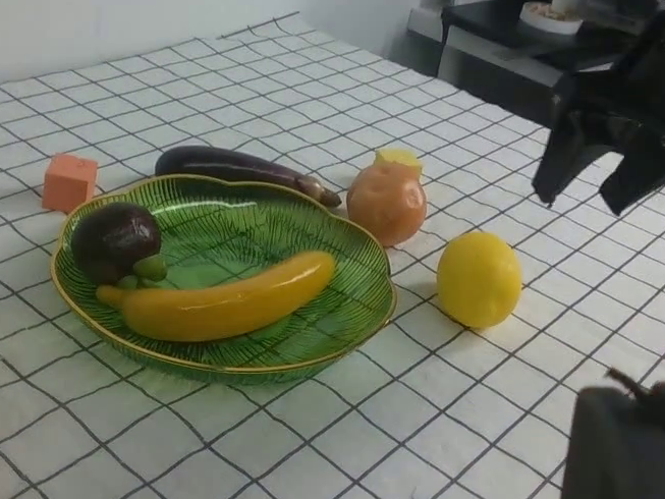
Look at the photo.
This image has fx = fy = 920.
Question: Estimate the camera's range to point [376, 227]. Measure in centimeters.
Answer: Point [376, 227] sits about 76.3 centimeters away.

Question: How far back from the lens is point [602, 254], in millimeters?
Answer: It's about 857 millimeters away.

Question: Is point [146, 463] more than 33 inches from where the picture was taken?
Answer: no

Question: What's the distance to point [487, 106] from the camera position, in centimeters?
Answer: Depth: 112.2 centimeters.

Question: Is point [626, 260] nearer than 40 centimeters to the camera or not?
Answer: no

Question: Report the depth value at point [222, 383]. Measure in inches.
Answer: Roughly 23.9 inches from the viewpoint.

